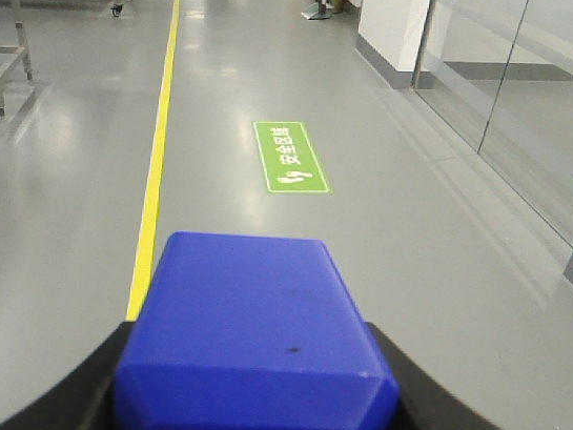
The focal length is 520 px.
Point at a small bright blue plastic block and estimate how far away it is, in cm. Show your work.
Location: (256, 384)
Edges: (119, 365), (386, 365)
Apparent size = 386 - 119 = 267 px
Actual size ≈ 4.6 cm
Depth = focal length * actual size / apparent size = 520 * 4.6 / 267 = 9.0 cm
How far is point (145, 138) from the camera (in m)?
2.551
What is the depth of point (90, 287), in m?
1.625
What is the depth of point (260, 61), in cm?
369.1
